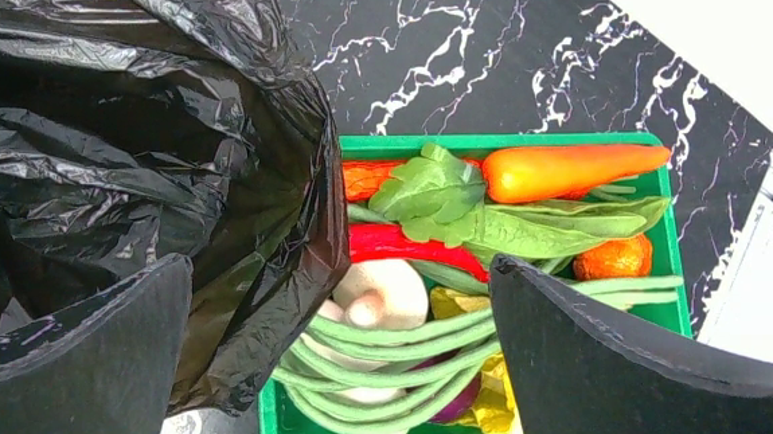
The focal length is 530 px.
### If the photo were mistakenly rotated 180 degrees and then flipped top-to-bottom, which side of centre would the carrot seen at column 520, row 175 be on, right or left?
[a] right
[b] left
b

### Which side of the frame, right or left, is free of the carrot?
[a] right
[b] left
b

